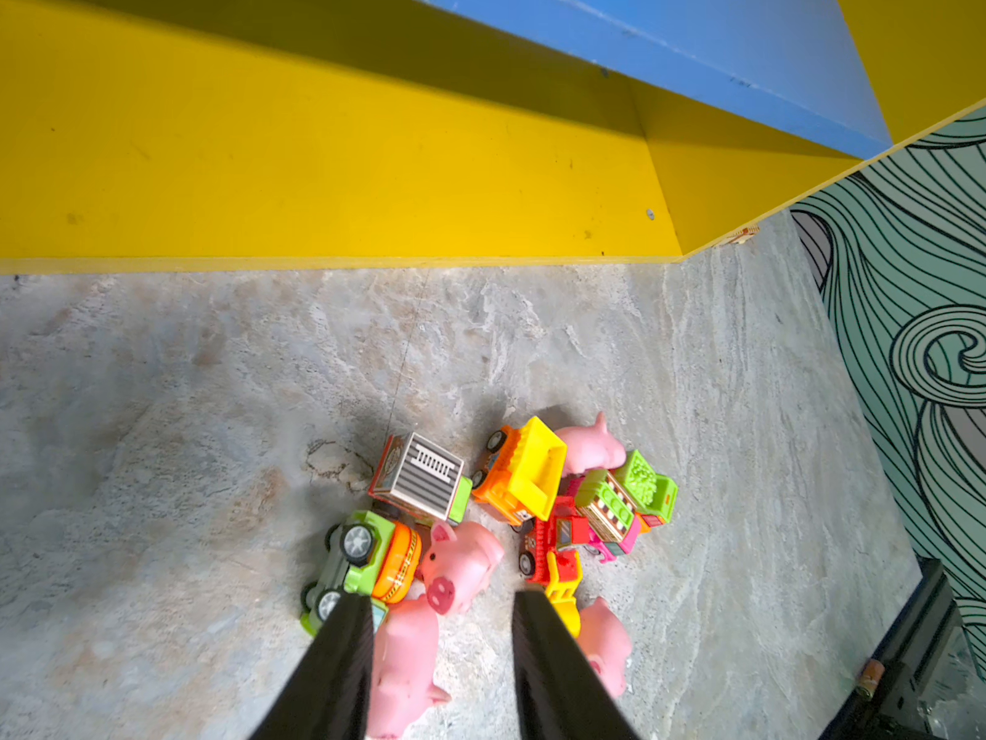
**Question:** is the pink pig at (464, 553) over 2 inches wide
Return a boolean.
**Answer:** false

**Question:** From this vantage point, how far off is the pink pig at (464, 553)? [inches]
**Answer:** Close to 7 inches.

